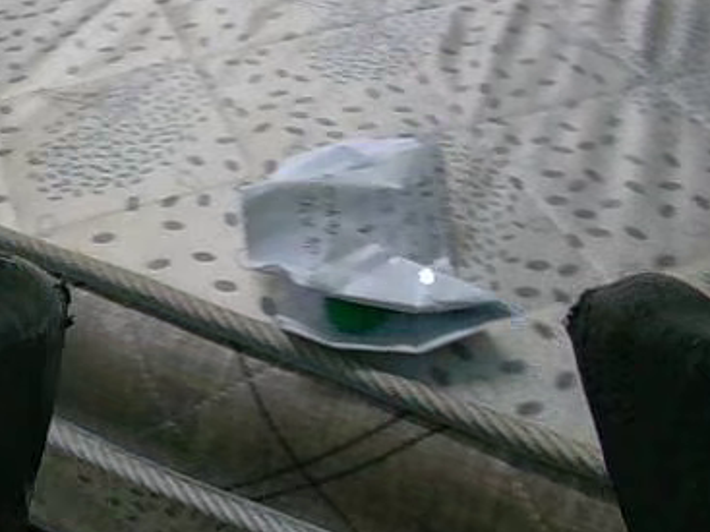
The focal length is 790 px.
The camera is separated from pixel (428,250) by 28.6 centimeters.
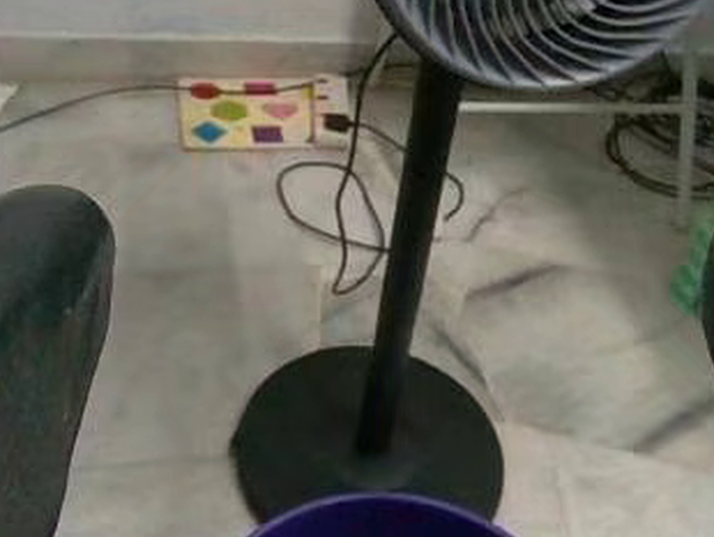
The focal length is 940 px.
The camera is separated from pixel (289,224) by 126.4 centimeters.
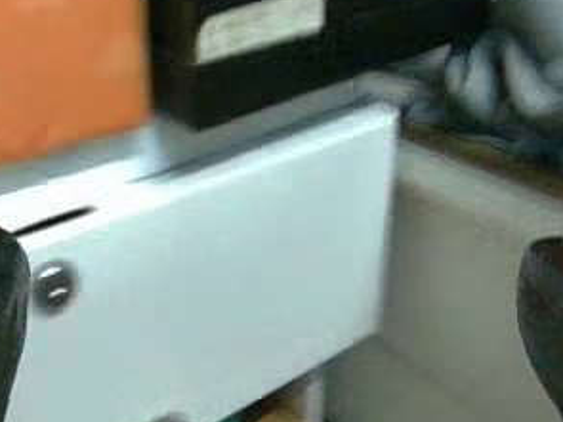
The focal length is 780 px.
The camera is separated from pixel (525,285) by 10.3 centimeters.
